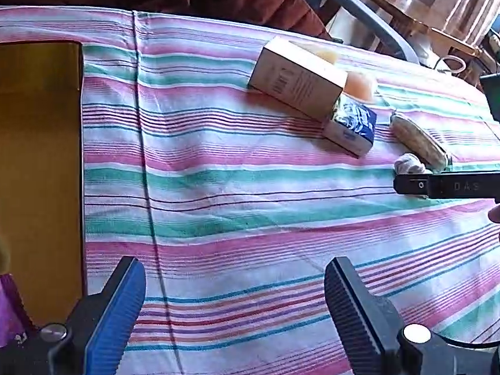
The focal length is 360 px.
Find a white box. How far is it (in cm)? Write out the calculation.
Pixel: (288, 72)
Endpoints: (258, 58), (338, 98)
Size in the image = sqrt((338 - 258)^2 + (98 - 58)^2) = 89 px
Real size ≈ 9.7 cm
Depth = focal length * real size / size in the image = 360 * 9.7 / 89 = 39.2 cm
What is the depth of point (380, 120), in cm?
44.7
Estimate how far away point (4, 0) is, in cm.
58.7
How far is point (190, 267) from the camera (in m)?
0.219
